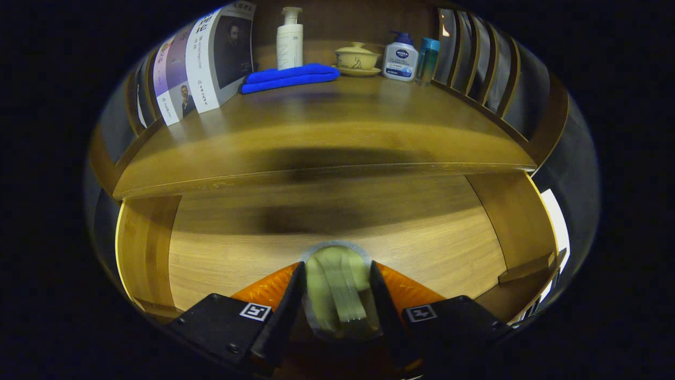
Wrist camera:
- Is the spot at <459, 122> farther from the camera than the saucer @ <359, 72>? Write 1 for yes and 0 for no.
- 0
- Nearer to camera: the counter @ <318, 140>, or the folded blue cloth @ <289, 77>?
- Between the counter @ <318, 140> and the folded blue cloth @ <289, 77>, the lens is nearest to the counter.
- Which one's nearer, the spot at <272, 72> or the spot at <194, 168>?
- In the comparison between the spot at <272, 72> and the spot at <194, 168>, the closer to the camera is the spot at <194, 168>.
- What distance is the spot at <218, 88> from the camera at? In cm, please.
- The distance between the lens and the spot at <218, 88> is 13.8 cm.
- If I'm looking through this camera, how far away is the spot at <350, 72>? In cm, please.
- The z-distance from the camera to the spot at <350, 72> is 22.5 cm.
- the depth at the spot at <205, 237>? In cm, please.
- From where the picture was taken, the spot at <205, 237> is about 16.4 cm away.
